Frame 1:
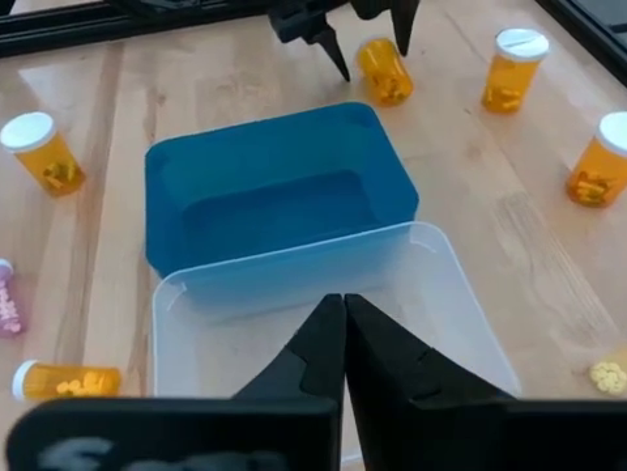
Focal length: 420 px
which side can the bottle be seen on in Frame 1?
left
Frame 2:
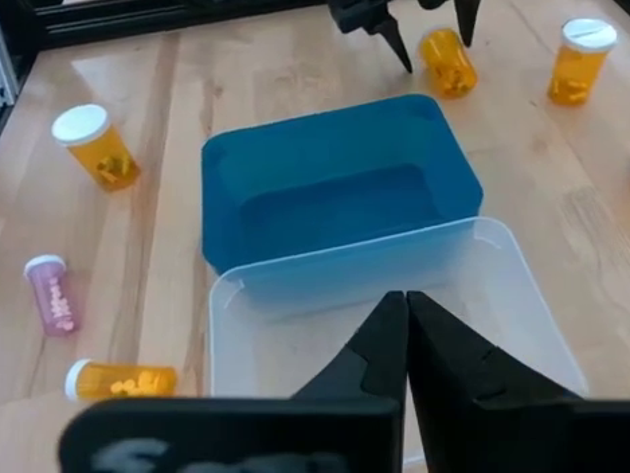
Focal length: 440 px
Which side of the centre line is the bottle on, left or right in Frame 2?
left
